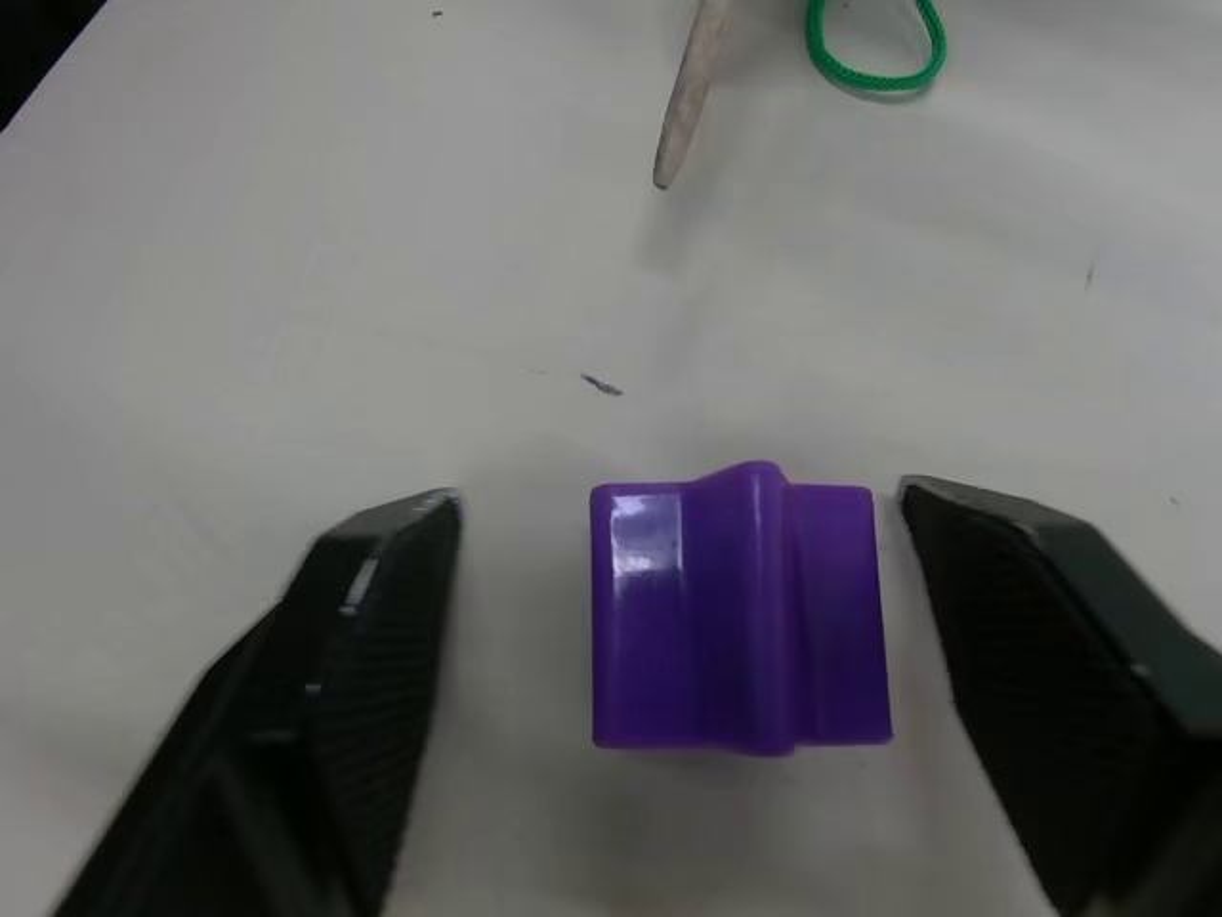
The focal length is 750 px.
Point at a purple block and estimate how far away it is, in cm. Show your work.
Pixel: (736, 577)
Edge pixels: (738, 467), (743, 751)
Apparent span = √((743 - 738)² + (751 - 467)²) = 284 px
Physical span ≈ 3.0 cm
Depth = focal length × physical span / apparent span = 750 × 3.0 / 284 = 7.9 cm
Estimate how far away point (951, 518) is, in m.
0.093
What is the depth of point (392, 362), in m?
0.110
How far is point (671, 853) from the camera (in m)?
0.088
